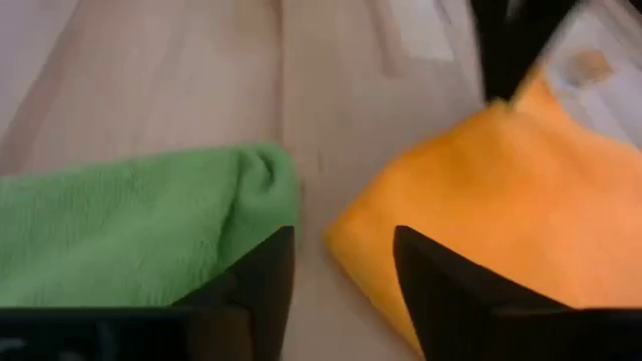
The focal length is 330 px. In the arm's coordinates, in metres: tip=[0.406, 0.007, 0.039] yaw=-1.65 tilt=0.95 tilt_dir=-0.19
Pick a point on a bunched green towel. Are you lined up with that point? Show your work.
Bunched green towel: pixel (131, 231)
Going straight down, the gripper lands at: (326, 278)
Offset right in the picture ≈ -0.080 m
Offset up in the picture ≈ 0.007 m
Picture right, in the arm's axes = (cos(yaw), sin(yaw)) = (cos(-1.65), sin(-1.65)) = (-0.079, -0.997)
Picture up, in the arm's axes = (-sin(yaw), cos(yaw)) = (0.997, -0.079)
Move = offset right · picture right + offset up · picture up = -0.080 · (-0.079, -0.997) + 0.007 · (0.997, -0.079) = (0.013, 0.079) m
Goal = tip + move = (0.406, 0.007) + (0.013, 0.079) = (0.419, 0.086) m
Length of the move = √(0.013² + 0.079²) = 0.080 m
Lined up (within 0.02 m)? 0.080 ≥ 0.02, so no
